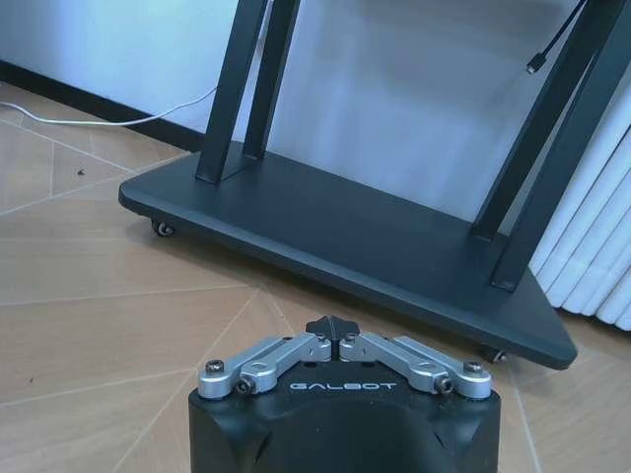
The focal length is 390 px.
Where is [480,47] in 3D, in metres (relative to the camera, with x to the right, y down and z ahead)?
(0.343, -0.387, 0.769)

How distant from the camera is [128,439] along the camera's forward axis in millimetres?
348

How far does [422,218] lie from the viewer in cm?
81.0

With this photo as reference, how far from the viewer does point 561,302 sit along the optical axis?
2.469 feet

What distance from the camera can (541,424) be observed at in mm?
506

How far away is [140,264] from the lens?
1.864 feet

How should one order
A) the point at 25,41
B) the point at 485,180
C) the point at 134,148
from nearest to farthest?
the point at 485,180, the point at 134,148, the point at 25,41

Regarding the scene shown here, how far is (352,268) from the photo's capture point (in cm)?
55.2

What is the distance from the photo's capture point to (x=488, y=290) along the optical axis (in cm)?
60.1

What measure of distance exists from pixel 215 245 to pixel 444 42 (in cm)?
61.4

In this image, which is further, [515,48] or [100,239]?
[515,48]

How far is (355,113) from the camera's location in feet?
2.899

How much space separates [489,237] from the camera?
79.5cm

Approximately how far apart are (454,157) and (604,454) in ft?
1.946

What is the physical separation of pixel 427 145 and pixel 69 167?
75.7 centimetres

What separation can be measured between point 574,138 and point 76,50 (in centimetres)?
117.1

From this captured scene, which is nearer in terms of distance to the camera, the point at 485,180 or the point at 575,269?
the point at 575,269

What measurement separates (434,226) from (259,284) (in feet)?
1.280

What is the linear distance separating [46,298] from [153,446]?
0.241 m

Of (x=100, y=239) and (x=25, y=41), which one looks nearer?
(x=100, y=239)

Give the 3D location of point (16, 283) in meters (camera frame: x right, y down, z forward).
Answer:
(-0.361, 0.054, 0.469)

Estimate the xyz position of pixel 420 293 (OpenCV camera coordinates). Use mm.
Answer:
(154, 75, 541)

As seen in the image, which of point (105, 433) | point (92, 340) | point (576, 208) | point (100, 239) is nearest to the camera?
point (105, 433)
